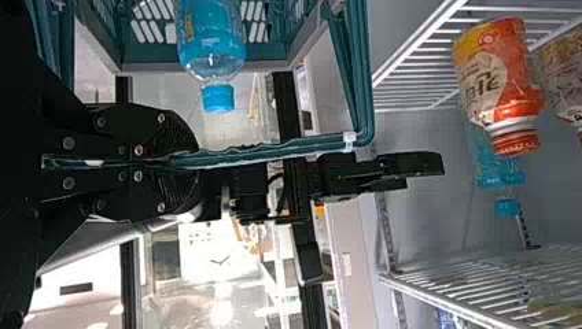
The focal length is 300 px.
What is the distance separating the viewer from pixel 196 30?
219mm

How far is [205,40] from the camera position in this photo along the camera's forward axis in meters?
0.219

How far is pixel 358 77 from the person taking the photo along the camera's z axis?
0.703 feet

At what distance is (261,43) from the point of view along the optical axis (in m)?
0.380

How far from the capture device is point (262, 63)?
0.381 m

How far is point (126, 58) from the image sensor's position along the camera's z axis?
0.332 meters

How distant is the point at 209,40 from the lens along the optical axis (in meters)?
0.219
